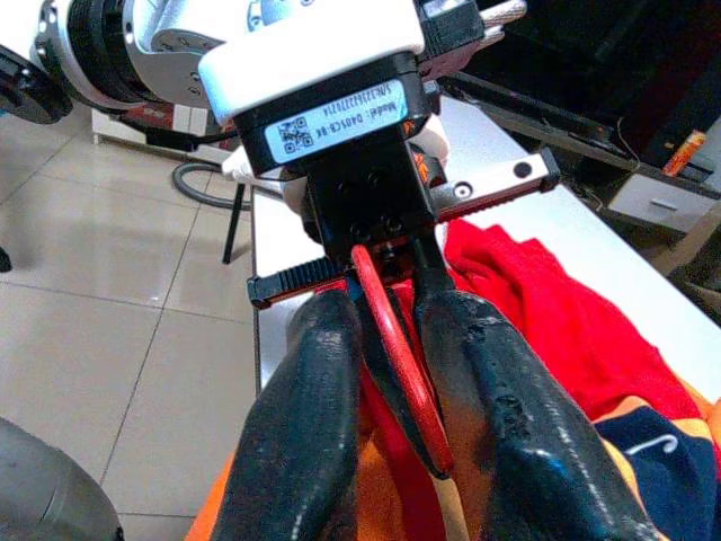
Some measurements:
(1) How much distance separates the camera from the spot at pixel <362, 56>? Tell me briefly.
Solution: The spot at pixel <362, 56> sits about 10.1 cm away.
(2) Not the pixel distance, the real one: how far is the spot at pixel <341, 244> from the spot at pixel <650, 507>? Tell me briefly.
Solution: Roughly 26.9 cm in a straight line.
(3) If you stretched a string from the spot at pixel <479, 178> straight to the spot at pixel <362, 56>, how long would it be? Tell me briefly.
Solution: 6.9 cm
